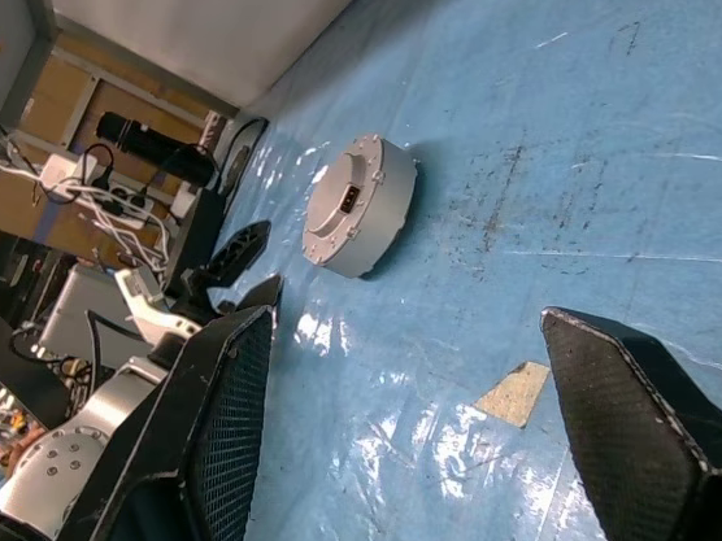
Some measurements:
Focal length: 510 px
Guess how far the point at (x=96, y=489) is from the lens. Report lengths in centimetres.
Roughly 5.9 centimetres
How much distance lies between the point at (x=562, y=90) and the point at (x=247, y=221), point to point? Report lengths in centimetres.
Roughly 50.5 centimetres
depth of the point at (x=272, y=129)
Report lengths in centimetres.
Roughly 81.5 centimetres
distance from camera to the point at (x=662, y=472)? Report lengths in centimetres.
Roughly 6.6 centimetres
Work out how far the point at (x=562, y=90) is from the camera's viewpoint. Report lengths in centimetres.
Roughly 24.5 centimetres
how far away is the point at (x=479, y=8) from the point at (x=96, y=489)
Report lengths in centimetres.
Roughly 37.7 centimetres
